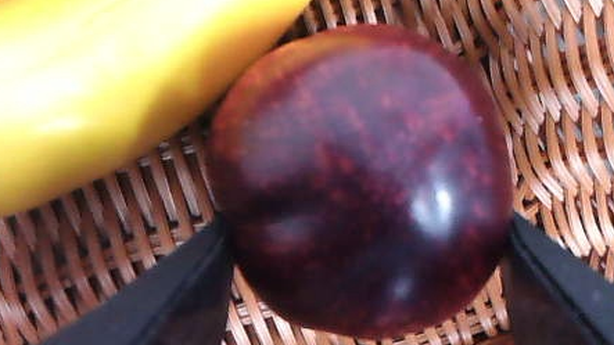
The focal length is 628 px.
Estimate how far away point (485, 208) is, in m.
0.105
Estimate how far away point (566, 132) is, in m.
0.153
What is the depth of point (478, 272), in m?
0.106
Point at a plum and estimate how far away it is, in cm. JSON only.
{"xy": [359, 178], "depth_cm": 10.0}
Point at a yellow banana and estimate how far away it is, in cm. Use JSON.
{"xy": [167, 11], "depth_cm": 11.4}
